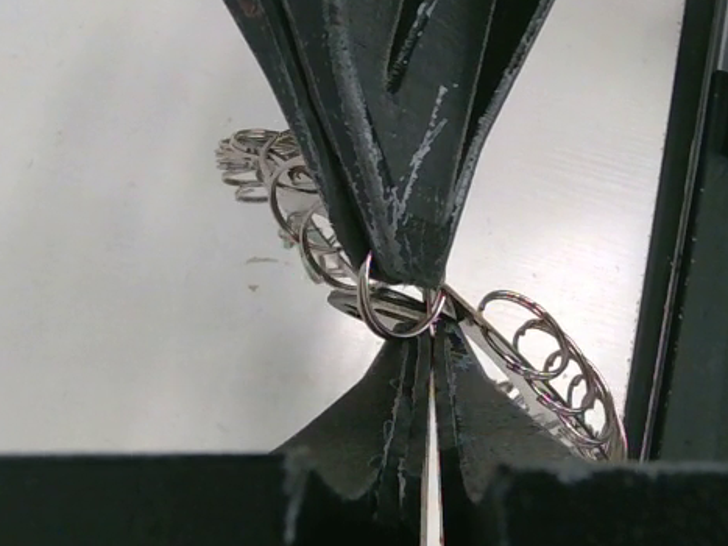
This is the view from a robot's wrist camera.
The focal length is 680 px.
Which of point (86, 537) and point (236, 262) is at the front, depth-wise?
point (86, 537)
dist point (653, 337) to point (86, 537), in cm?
approximately 43.3 centimeters
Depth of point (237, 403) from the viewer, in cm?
approximately 38.2 centimeters
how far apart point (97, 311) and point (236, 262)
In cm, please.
approximately 7.7 centimeters
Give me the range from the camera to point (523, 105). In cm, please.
approximately 42.6 centimeters
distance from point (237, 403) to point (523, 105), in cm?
approximately 25.1 centimeters
